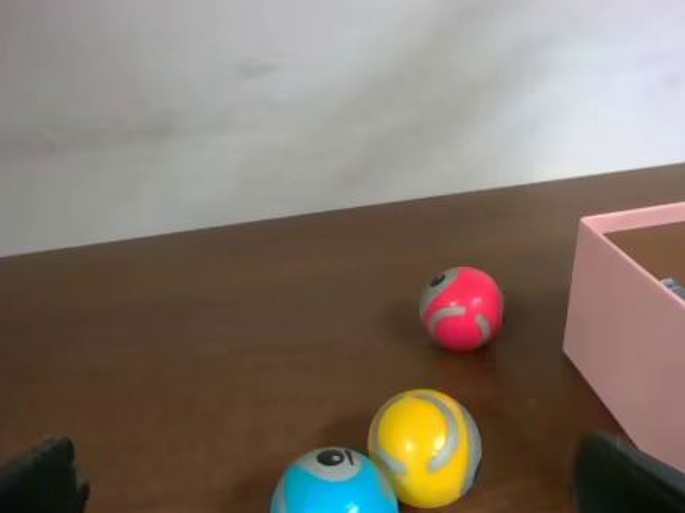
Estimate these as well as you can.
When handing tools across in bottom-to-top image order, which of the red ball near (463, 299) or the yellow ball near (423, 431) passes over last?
the red ball

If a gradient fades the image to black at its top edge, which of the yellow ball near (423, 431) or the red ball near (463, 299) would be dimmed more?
the red ball

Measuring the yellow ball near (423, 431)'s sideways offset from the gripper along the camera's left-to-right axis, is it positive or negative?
positive

